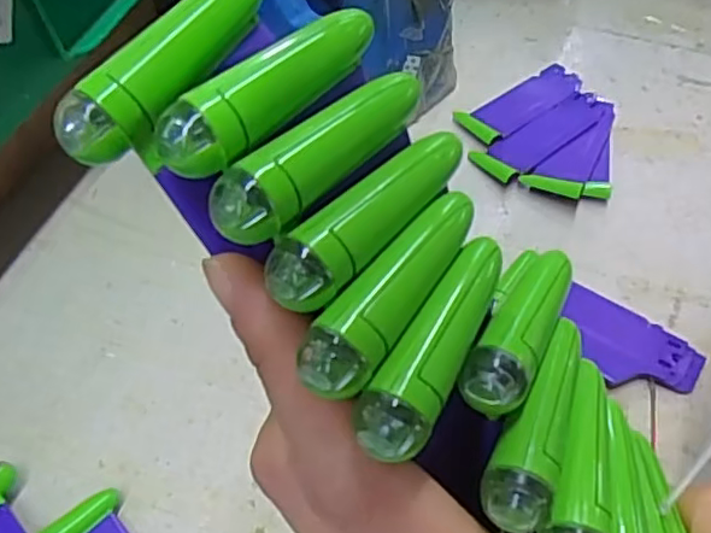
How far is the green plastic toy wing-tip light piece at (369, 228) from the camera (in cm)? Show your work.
Opposite edges: (275, 300), (449, 132)
True size ≈ 4.1 cm
Size in pixels = √((449 − 275)² + (300 − 132)²) = 242 px
Focal length ≈ 710 px
Depth = focal length × true size / size in pixels = 710 × 4.1 / 242 = 12.0 cm
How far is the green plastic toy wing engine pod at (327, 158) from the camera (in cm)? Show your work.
Opposite edges: (218, 231), (412, 73)
True size ≈ 4.2 cm
Size in pixels = √((412 − 218)² + (231 − 73)²) = 250 px
Depth = focal length × true size / size in pixels = 710 × 4.2 / 250 = 11.9 cm
